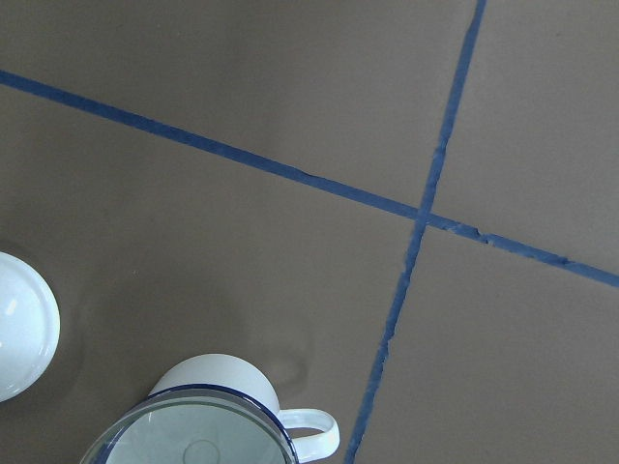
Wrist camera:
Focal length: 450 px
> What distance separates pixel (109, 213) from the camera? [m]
0.330 m.
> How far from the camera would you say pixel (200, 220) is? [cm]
33.7 cm.
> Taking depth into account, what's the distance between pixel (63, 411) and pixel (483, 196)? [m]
0.357 m.
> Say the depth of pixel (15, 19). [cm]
32.5 cm.
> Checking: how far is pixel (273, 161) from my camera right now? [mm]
344 mm.
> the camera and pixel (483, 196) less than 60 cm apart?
Yep.
